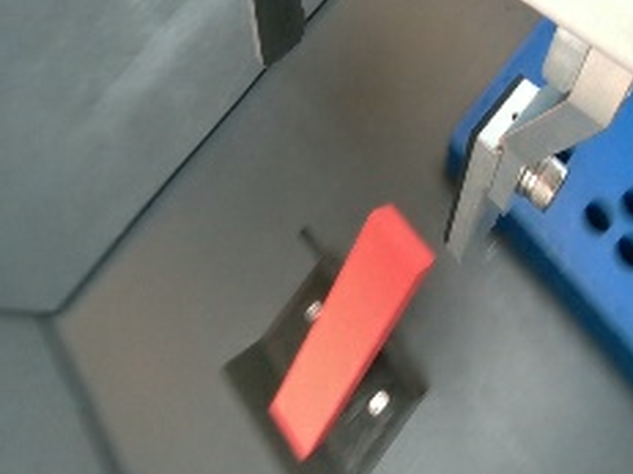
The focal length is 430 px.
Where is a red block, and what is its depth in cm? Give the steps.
Location: (387, 261)
Edges: (284, 433), (408, 226)
Apparent span = sqrt((408 - 284)**2 + (433 - 226)**2) = 241 px
Real span ~ 15.6 cm
Depth = focal length * real span / apparent span = 430 * 15.6 / 241 = 27.8 cm
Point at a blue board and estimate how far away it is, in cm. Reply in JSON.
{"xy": [623, 239], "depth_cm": 29.9}
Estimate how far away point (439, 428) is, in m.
0.330
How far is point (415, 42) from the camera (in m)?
0.413
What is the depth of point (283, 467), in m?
0.307
